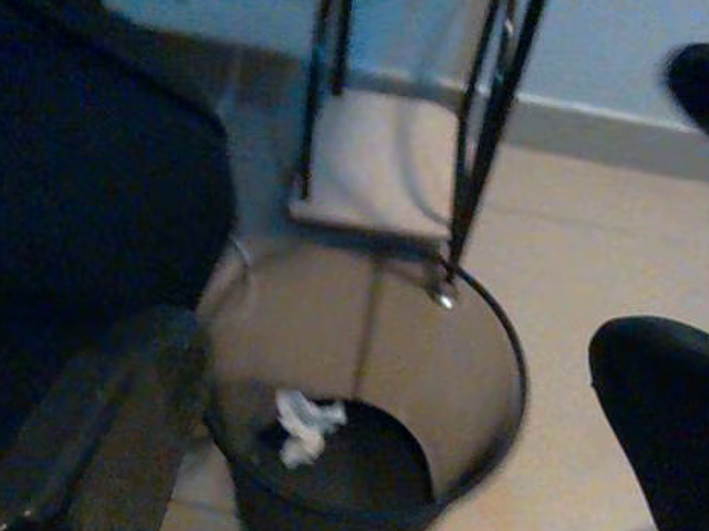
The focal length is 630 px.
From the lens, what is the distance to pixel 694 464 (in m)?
0.07

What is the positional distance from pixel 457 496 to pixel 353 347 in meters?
0.25

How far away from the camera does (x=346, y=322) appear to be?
62.7cm

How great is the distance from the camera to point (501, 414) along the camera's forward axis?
0.49 metres

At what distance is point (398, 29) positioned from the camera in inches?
38.35

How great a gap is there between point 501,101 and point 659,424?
62.5cm

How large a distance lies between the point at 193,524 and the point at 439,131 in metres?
0.66

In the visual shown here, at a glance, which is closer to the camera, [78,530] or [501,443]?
[78,530]

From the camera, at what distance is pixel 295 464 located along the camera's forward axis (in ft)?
2.21

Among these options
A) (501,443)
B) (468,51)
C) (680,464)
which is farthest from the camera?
(468,51)

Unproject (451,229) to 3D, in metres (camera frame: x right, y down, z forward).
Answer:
(0.127, -0.047, 0.813)

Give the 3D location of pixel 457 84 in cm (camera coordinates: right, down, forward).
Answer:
(17.1, -30.0, 103.2)

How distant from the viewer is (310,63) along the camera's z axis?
0.73 m

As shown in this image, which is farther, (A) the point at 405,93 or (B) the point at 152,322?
(A) the point at 405,93

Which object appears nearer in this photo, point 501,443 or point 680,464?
point 680,464

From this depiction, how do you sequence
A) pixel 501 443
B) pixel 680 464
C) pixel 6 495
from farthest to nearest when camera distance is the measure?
pixel 501 443, pixel 680 464, pixel 6 495

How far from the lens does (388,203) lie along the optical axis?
2.864 ft

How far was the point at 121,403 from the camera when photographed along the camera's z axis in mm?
70

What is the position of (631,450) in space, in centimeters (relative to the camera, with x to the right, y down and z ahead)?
(4.1, 2.8, 9.1)

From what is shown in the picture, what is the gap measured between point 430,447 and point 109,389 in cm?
64.4

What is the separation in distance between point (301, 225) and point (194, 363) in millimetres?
818

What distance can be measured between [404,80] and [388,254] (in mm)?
574

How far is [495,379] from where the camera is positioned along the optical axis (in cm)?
50.8
